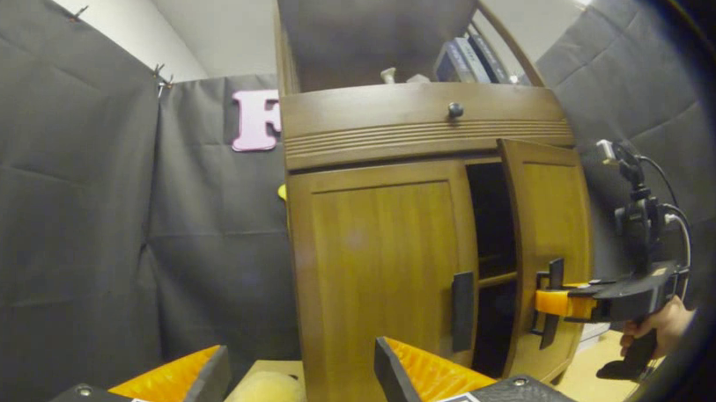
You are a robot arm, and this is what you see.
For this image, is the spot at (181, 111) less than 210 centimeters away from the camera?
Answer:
yep
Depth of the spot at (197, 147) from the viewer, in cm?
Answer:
Around 89.7 centimeters.
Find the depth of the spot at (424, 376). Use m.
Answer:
Estimated at 0.092 meters.
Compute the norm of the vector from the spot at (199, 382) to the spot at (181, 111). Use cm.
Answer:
It comes to 115.9 centimeters.
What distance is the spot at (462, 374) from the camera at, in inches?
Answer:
It's 3.5 inches away.
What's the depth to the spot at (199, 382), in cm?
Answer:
Approximately 7.5 centimeters.
